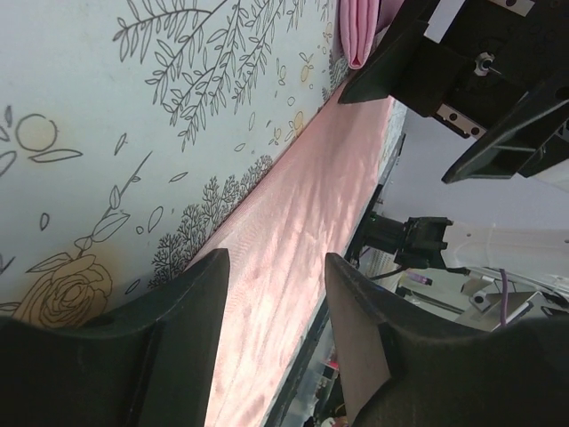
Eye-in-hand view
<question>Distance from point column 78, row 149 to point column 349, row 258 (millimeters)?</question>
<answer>533</answer>
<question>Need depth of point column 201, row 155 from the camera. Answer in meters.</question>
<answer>0.118</answer>
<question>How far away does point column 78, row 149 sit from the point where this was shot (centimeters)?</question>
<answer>7.6</answer>
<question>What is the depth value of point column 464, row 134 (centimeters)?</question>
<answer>27.3</answer>
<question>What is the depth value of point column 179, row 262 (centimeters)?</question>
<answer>12.7</answer>
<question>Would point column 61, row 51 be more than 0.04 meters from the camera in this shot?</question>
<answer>Yes.</answer>
